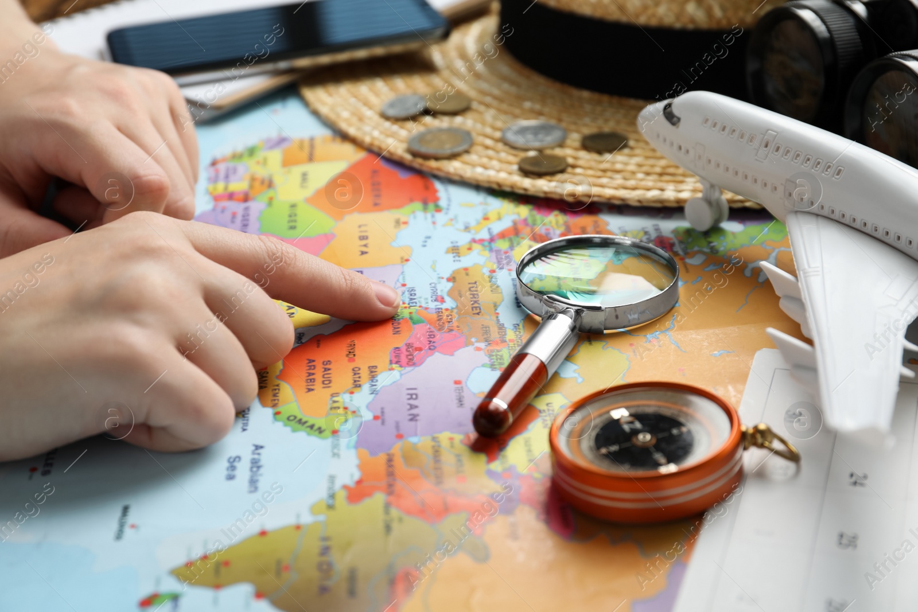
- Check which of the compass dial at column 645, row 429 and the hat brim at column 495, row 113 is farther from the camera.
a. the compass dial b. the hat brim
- b
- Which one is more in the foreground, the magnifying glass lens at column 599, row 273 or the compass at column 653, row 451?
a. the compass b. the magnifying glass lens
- a
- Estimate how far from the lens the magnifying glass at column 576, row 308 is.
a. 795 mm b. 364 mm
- b
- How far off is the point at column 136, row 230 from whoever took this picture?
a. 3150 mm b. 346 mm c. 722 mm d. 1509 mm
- b
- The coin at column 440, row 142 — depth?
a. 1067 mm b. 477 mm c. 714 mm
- b
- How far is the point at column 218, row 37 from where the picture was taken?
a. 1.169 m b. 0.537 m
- b
